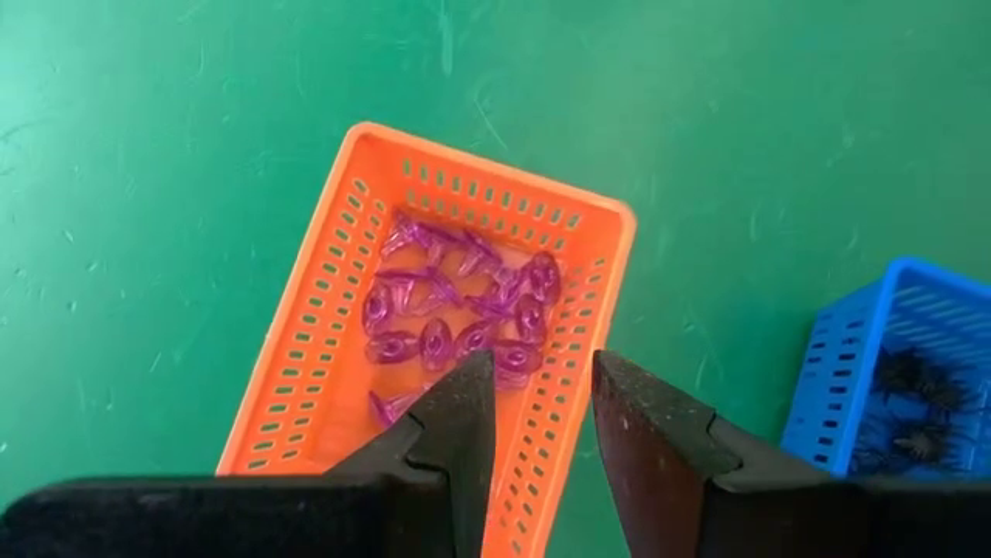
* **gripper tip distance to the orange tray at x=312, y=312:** 11.5 cm.
